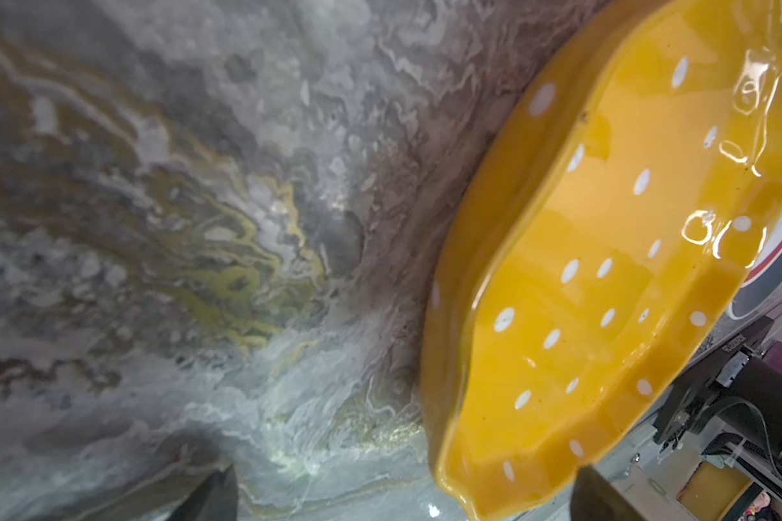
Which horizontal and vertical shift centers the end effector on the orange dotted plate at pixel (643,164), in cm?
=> Approximately 7.2 cm to the right and 4.9 cm up.
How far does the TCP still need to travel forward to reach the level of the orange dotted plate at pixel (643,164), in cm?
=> Roughly 6.5 cm.
